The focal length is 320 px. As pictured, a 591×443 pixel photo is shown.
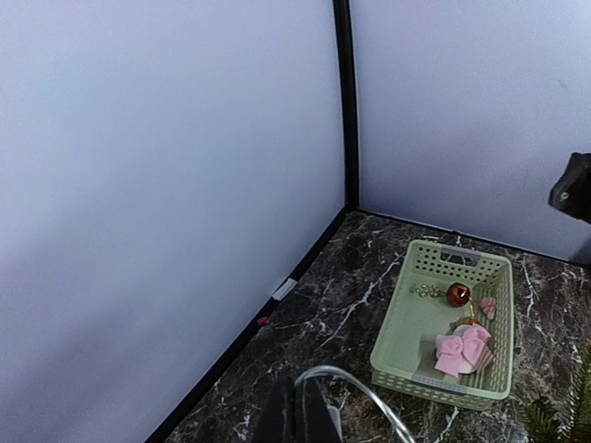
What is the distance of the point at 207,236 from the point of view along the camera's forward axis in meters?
0.455

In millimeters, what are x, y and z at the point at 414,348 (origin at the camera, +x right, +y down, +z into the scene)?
(216, 214, 484)

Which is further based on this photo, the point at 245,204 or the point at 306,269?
the point at 306,269

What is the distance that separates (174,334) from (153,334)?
4.1 centimetres

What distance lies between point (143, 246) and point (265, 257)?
278 mm

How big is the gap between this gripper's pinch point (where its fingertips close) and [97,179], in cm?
29.8

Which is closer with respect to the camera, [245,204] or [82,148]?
[82,148]

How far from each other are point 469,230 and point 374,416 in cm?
58.0

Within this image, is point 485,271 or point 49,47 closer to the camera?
point 49,47

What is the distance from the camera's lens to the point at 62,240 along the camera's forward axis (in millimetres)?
265

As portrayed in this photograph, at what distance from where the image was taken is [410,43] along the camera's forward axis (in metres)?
0.595

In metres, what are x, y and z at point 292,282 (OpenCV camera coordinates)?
(0.010, 0.129, 0.677)

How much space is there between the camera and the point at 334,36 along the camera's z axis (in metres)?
0.639

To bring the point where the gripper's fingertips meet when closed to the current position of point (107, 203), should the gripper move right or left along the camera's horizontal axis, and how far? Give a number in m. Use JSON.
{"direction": "left", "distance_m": 0.198}

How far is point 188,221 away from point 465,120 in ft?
2.049

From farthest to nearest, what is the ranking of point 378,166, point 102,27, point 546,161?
point 378,166, point 546,161, point 102,27

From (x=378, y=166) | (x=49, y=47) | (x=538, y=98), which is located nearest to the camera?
(x=49, y=47)

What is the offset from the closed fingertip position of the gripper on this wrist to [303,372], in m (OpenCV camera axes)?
(0.024, 0.192, 0.391)

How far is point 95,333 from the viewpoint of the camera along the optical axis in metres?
0.315

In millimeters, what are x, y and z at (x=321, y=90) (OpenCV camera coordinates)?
(75, -288, 649)

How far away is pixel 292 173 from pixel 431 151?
36.9cm

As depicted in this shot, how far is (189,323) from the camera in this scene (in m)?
0.456

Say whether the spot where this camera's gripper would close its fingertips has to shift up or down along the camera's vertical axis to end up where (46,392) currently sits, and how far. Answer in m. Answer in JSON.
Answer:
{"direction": "down", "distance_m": 0.143}

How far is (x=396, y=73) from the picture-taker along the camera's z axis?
2.147 feet

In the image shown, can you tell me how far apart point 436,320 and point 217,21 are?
60.4 centimetres

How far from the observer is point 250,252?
21.89 inches

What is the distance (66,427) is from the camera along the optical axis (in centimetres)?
27.7
